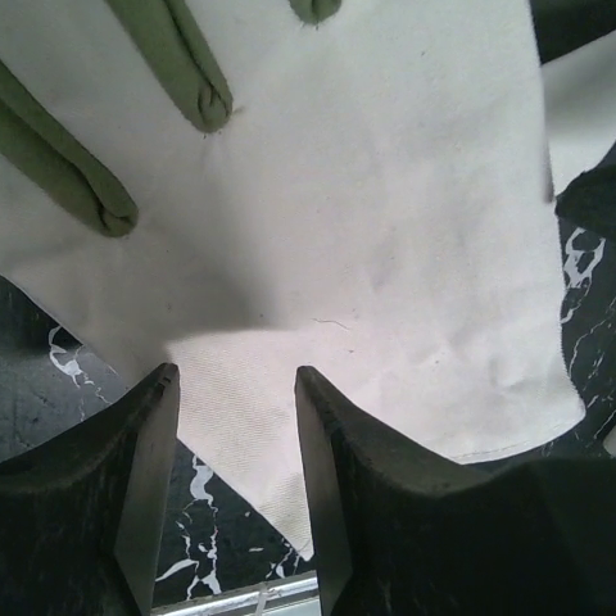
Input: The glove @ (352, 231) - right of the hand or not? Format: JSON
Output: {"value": true}
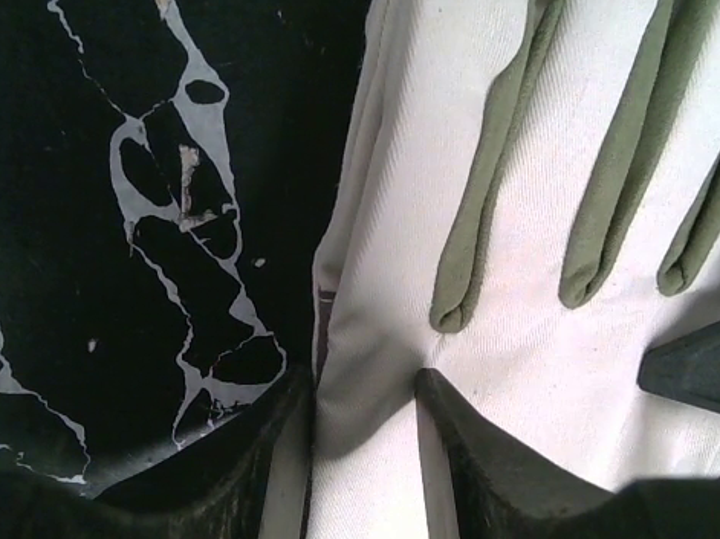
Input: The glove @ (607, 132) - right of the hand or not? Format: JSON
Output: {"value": true}
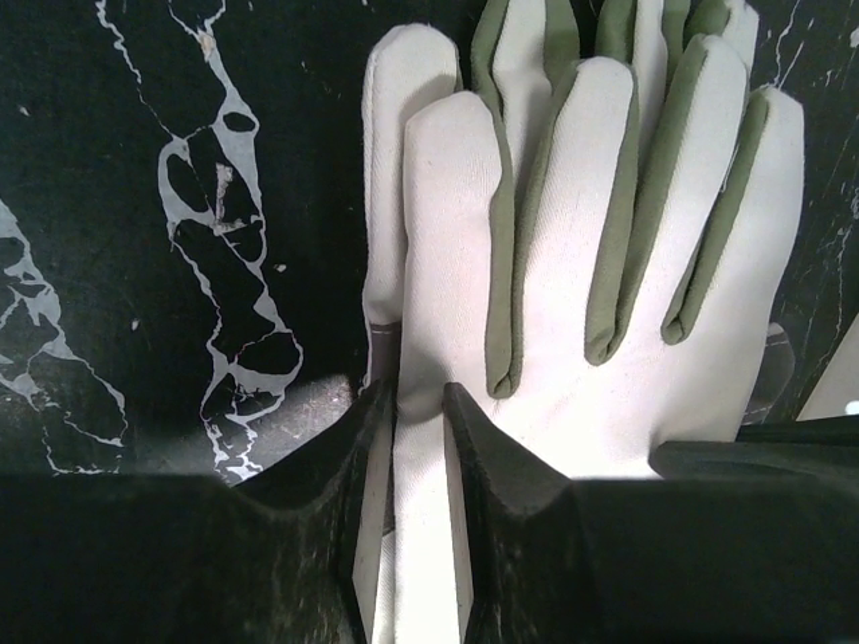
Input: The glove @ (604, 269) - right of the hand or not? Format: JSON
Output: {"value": true}
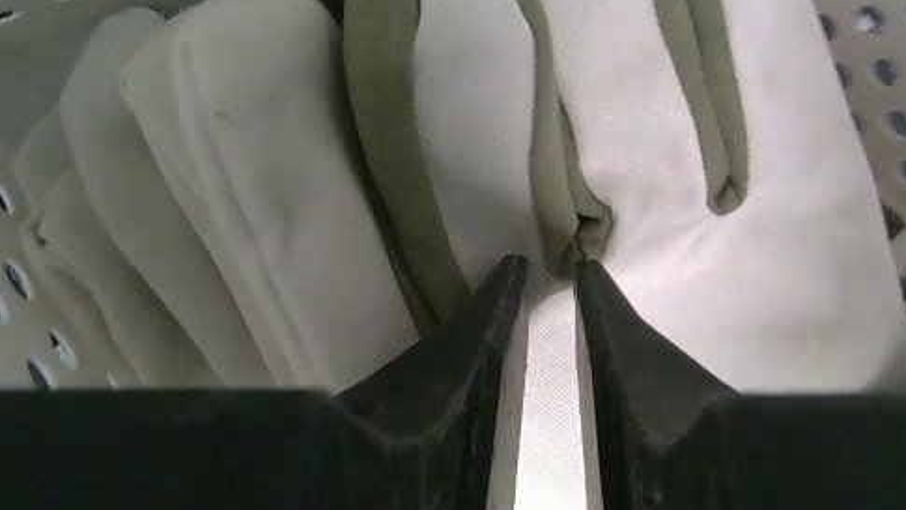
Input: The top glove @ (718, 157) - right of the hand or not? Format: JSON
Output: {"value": true}
